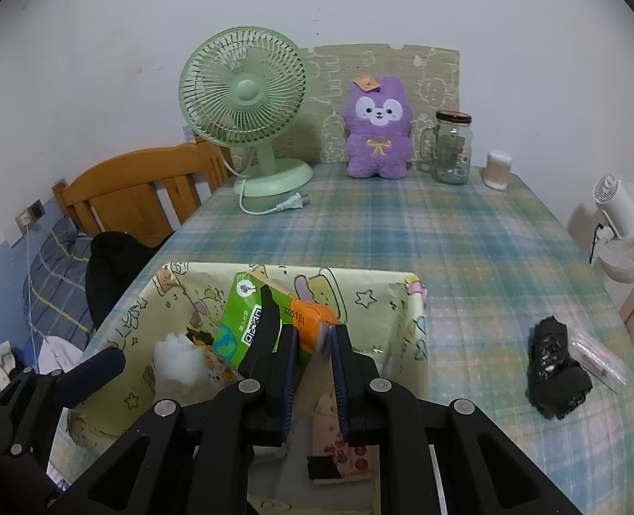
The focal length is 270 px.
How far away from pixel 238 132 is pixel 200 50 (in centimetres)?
16.0

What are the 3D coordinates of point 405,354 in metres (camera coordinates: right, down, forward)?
(0.046, 0.050, 0.130)

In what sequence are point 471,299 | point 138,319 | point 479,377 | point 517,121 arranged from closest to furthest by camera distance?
1. point 138,319
2. point 479,377
3. point 471,299
4. point 517,121

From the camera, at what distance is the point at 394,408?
2.57 inches

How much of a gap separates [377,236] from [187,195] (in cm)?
59.0

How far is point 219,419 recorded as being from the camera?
0.060 meters

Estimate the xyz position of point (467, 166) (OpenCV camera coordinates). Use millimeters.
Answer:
(296, -181, 456)

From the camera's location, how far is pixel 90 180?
0.719m

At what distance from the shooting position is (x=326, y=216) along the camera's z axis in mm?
423

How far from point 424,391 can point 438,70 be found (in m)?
0.604

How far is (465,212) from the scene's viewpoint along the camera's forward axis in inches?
15.52

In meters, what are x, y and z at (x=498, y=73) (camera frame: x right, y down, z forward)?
(0.401, -0.409, 0.398)

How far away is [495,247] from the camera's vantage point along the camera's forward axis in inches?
12.58

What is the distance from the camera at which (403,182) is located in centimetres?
49.8

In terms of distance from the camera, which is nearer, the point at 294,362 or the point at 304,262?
the point at 294,362

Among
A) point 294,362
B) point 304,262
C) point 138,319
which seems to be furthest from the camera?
point 304,262

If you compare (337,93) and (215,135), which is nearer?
(215,135)

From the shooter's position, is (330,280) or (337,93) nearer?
(330,280)

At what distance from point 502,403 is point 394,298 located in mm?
142

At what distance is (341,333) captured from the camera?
0.109 metres

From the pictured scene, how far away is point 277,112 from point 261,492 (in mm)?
482

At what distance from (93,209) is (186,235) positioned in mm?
811

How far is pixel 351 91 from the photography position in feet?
1.568
